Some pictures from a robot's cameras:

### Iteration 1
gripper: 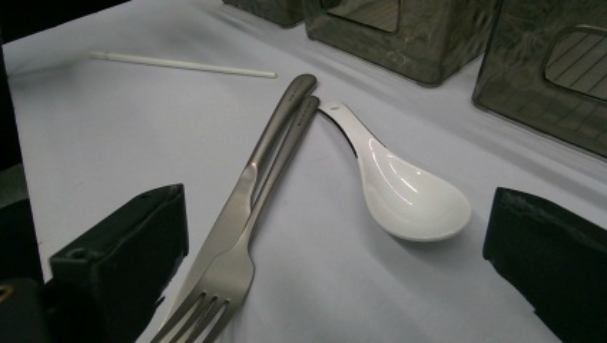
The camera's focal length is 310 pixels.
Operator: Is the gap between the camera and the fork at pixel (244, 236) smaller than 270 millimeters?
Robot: yes
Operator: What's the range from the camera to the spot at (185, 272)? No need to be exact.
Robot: I'd say 155 millimeters.
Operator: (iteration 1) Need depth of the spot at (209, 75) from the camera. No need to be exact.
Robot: Its depth is about 289 millimeters.

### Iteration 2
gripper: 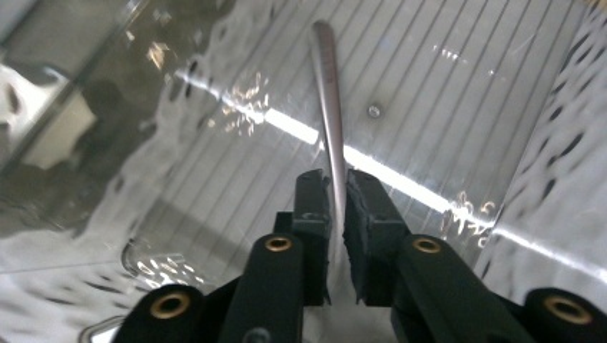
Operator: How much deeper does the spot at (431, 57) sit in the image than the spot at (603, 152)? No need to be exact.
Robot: I'd say 62 millimeters.
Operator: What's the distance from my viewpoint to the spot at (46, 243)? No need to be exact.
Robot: I'd say 153 millimeters.
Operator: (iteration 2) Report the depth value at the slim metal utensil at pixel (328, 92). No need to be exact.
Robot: Looks like 162 millimeters.
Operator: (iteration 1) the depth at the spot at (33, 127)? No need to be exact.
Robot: Somewhere near 278 millimeters.
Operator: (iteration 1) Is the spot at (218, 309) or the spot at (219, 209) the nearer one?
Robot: That's the spot at (218, 309).
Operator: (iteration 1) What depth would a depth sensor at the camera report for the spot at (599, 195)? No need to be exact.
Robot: 148 millimeters.
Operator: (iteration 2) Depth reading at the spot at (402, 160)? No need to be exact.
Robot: Roughly 155 millimeters.
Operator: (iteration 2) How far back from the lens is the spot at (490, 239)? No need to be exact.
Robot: About 144 millimeters.
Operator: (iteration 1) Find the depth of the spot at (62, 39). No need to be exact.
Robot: 423 millimeters, roughly.
